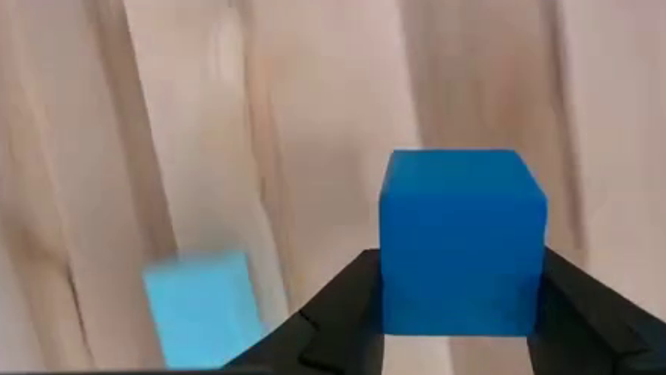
Which of these is closer to the viewer: the blue cube at 459,238 or the teal block at 197,307? The blue cube
What distance separates pixel 52,168 from the camera in cm? 19.0 cm
Camera distance of pixel 465,236 in cm? 8.7 cm
Depth of pixel 424,142 from the viewer in cm? 14.7 cm
Could you check which is nearer to the camera, pixel 473,55 or pixel 285,307? Pixel 473,55
Can you tell how far pixel 185,274 is from the camera in cm? 16.4 cm
What is the direct line distance between pixel 285,307 and the blue cube at 459,238 in cm? 9.8 cm
At what distance from the camera does pixel 580,369 appear in cm? 6.5 cm
